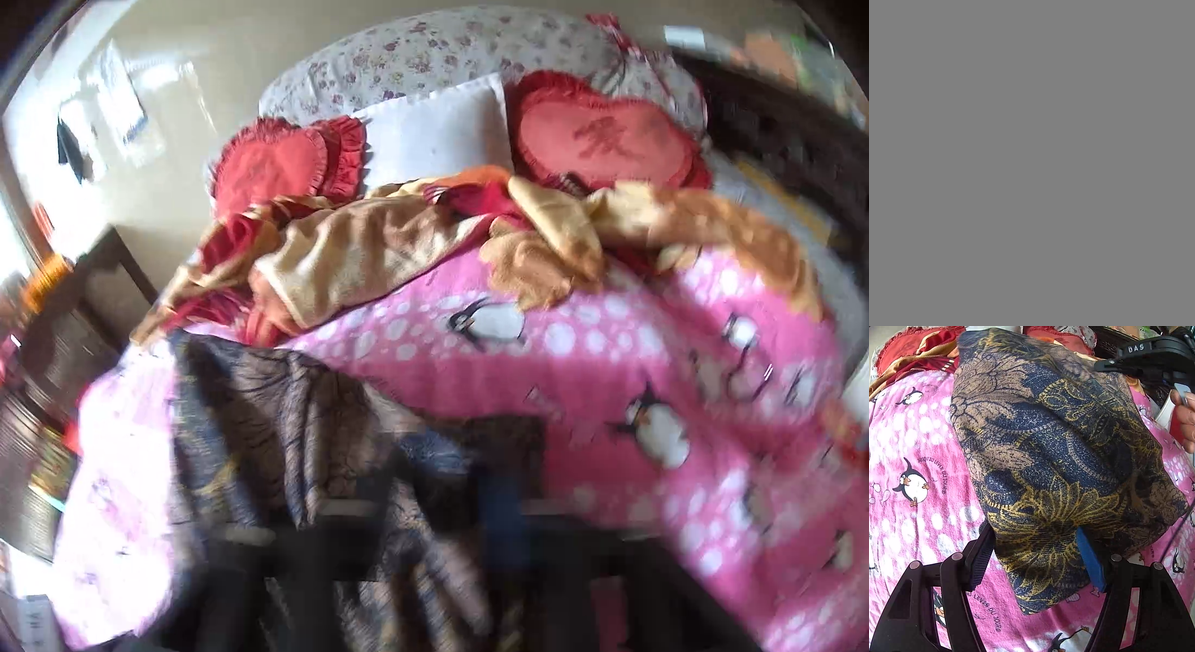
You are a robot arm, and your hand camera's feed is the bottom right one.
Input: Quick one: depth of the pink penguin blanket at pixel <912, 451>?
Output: Approx. 13.7cm
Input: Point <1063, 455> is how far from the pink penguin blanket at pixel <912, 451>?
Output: Approx. 16.6cm
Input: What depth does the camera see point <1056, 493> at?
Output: Approx. 9.7cm
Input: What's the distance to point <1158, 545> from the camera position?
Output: Approx. 14.0cm
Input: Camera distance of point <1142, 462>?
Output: Approx. 13.1cm
